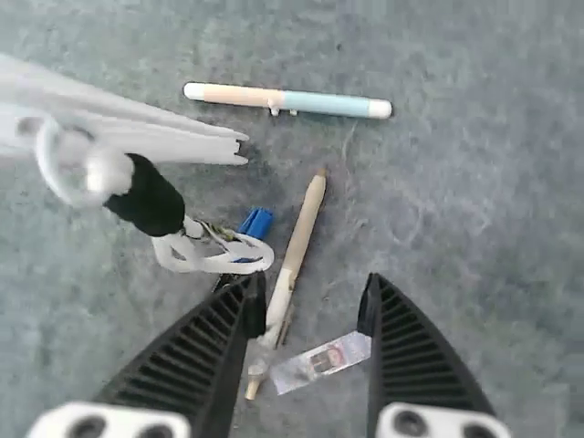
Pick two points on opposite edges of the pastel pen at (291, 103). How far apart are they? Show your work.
Physical size ≈ 14.7 cm
Edge pixels: (184, 94), (392, 112)
Size in the image = √((392 − 184)² + (112 − 94)²) = 209 px
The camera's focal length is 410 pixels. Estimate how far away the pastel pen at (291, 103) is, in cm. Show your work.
Depth = focal length × physical size ÷ size in the image = 410 × 14.7 ÷ 209 = 28.8 cm
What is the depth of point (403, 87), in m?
0.278
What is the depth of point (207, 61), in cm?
31.0
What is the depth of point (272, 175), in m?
0.273
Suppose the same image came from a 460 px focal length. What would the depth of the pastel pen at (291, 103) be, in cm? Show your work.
Depth = focal length × physical size ÷ size in the image = 460 × 14.7 ÷ 209 = 32.4 cm
